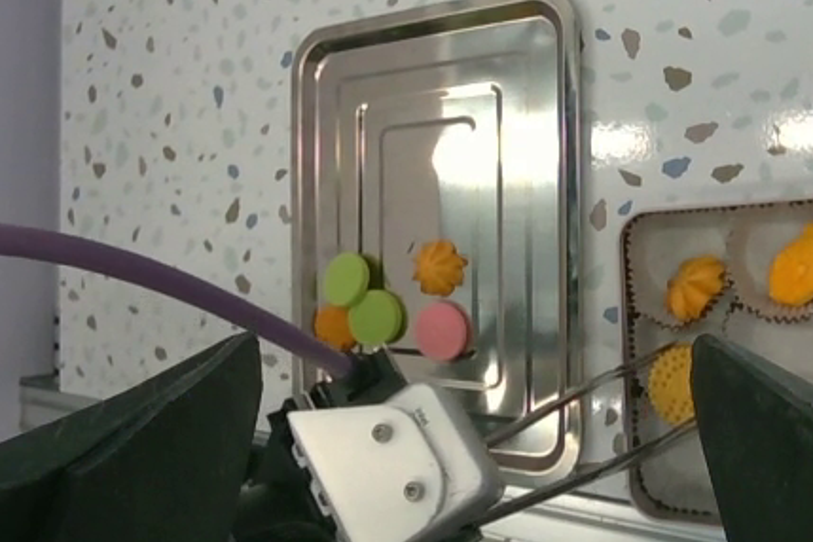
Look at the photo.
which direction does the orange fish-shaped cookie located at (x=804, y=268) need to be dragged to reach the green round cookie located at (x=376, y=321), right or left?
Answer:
left
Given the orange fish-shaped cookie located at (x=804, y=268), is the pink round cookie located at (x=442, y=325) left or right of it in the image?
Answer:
left
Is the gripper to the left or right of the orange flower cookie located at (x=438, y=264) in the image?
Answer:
right
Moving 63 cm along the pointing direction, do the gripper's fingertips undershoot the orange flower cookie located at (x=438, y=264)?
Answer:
no
